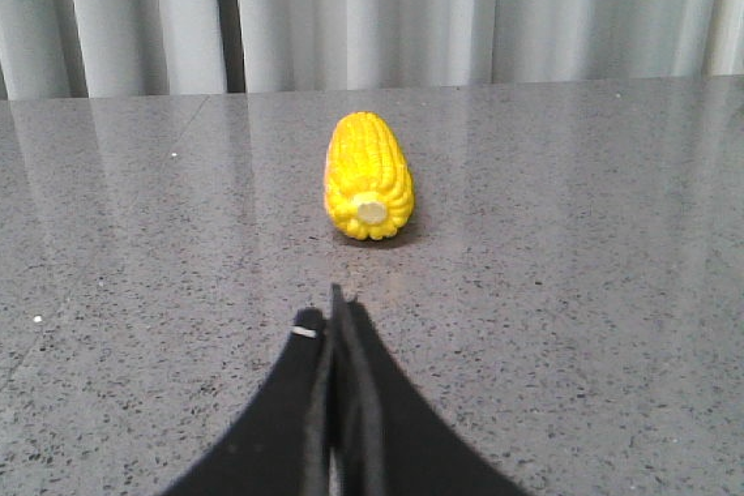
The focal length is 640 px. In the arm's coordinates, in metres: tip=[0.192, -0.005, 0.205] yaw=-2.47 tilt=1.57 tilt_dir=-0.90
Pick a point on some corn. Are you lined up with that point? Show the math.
Corn: at (368, 172)
Going straight down, the gripper lands: below the picture
Error right in the picture ≈ 0.017 m
Error up in the picture ≈ 0.235 m
Picture right, in the arm's axes = (cos(yaw), sin(yaw)) = (cos(-2.47), sin(-2.47)) = (-0.783, -0.622)
Picture up, in the arm's axes = (-sin(yaw), cos(yaw)) = (0.622, -0.783)
Move = error right * picture right + error up * picture up = 0.017 * (-0.783, -0.622) + 0.235 * (0.622, -0.783) = (0.133, -0.195) m
Target = tip + move = (0.192, -0.005) + (0.133, -0.195) = (0.325, -0.200) m
Length of the move = sqrt(0.133^2 + (-0.195)^2) = 0.236 m
Lined up (within 0.02 m)? 0.236 >= 0.02, so no
